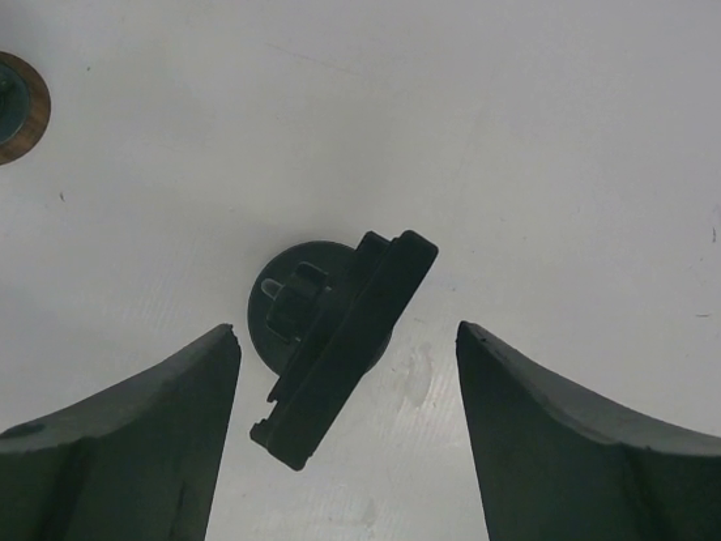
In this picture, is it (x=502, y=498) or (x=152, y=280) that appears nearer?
(x=502, y=498)

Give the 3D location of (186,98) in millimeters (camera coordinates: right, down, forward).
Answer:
(-142, -139, 411)

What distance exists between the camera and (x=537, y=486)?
85 mm

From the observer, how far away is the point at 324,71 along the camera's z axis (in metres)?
0.421

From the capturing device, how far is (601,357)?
16.16 inches

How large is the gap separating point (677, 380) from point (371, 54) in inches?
14.41

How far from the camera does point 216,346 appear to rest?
12.4cm

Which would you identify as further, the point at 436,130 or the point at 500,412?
the point at 436,130

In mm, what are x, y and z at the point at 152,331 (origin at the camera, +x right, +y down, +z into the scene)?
(-161, 47, 388)

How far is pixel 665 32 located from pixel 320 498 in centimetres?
48.7

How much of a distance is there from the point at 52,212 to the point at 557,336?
411mm

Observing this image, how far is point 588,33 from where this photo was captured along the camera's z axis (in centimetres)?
44.1

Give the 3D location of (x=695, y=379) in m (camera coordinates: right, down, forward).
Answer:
(0.272, 0.089, 0.414)

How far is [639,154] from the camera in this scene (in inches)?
17.00

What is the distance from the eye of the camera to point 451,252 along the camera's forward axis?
0.411 metres

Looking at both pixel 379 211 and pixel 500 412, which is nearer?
pixel 500 412

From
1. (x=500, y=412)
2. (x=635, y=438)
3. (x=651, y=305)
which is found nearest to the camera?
(x=635, y=438)

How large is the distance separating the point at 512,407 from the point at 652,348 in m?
0.381

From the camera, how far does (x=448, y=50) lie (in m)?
0.431

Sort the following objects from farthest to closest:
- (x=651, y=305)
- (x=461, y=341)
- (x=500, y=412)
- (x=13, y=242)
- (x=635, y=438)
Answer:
(x=651, y=305), (x=13, y=242), (x=461, y=341), (x=500, y=412), (x=635, y=438)

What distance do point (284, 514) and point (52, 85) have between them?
0.385 meters

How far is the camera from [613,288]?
0.417 meters

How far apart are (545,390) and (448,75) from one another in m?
0.385
